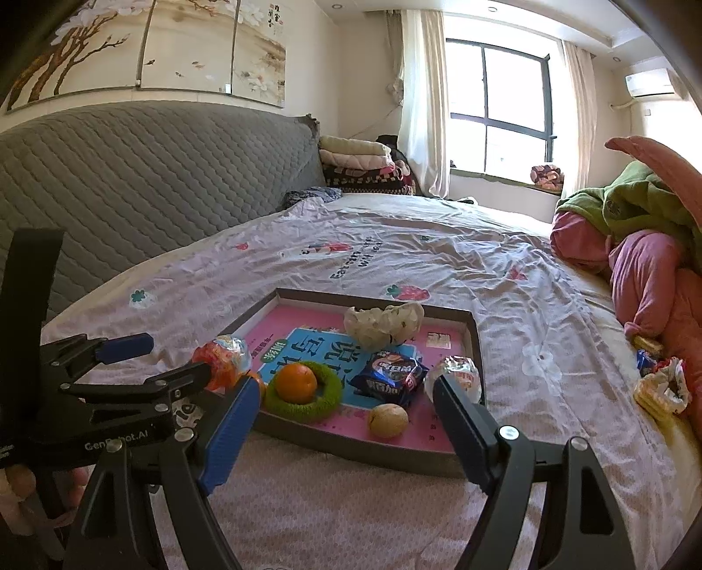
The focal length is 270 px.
deeper of the surface at x=284, y=116 and the surface at x=453, y=254 ... The surface at x=284, y=116.
the surface at x=284, y=281 to the surface at x=284, y=116 straight line ... 59.0 inches.
depth at the surface at x=140, y=450 ... 2.4 inches.
Euclidean the surface at x=332, y=463–the surface at x=367, y=392 ... 3.3 inches.
the surface at x=356, y=103 observed depth ... 87.7 inches.
the surface at x=332, y=463 depth (from camera) ... 7.7 inches.
dist the surface at x=453, y=254 to the surface at x=356, y=103 ... 101.3 inches.
viewer distance to the surface at x=367, y=392 ... 10.3 inches.
